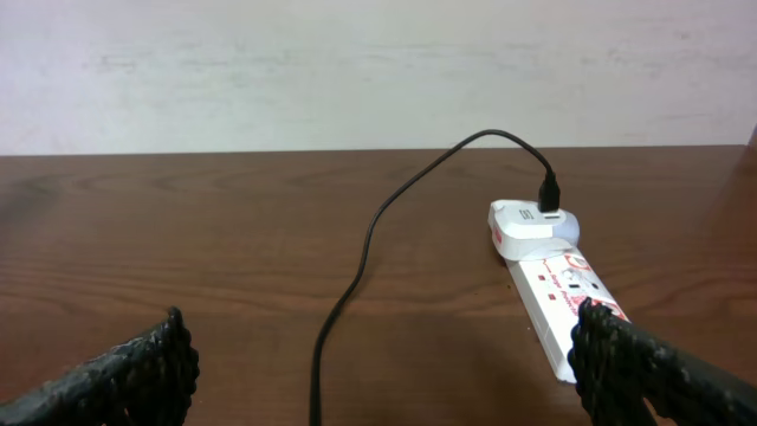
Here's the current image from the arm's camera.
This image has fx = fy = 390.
The z-distance from the camera to the socket located at (556, 284) is 301 millimetres.
With respect to the gripper tips, the lateral displacement of the socket located at (556, 284) is 142 millimetres right.
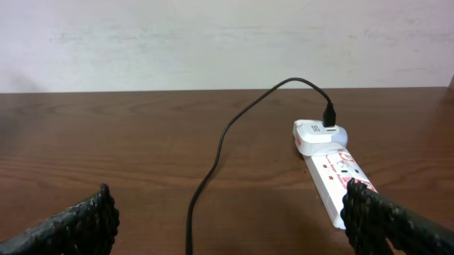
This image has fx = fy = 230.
The z-distance from the camera to the white adapter located at (320, 134) is 325 millimetres.
With respect to the gripper tips, the lateral displacement of the charger located at (220, 148) is 9 millimetres left.
